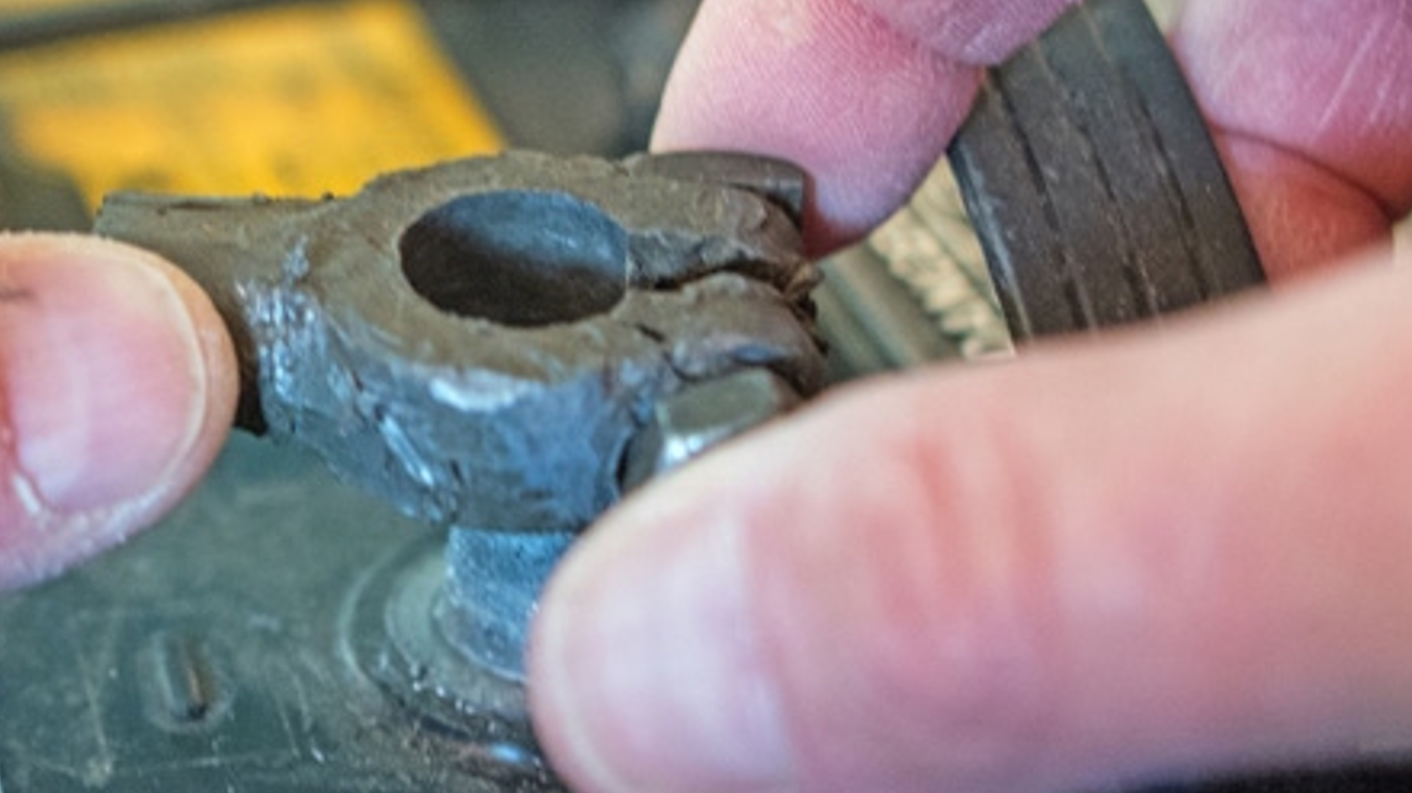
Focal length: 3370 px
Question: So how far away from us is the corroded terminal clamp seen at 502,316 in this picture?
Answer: Approximately 264 mm.

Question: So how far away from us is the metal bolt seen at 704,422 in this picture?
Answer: Approximately 232 mm.

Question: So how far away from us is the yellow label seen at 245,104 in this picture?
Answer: Approximately 391 mm.

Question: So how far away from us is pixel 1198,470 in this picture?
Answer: Approximately 199 mm.

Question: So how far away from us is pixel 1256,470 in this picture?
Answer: Approximately 198 mm.

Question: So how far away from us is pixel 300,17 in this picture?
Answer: Approximately 412 mm.

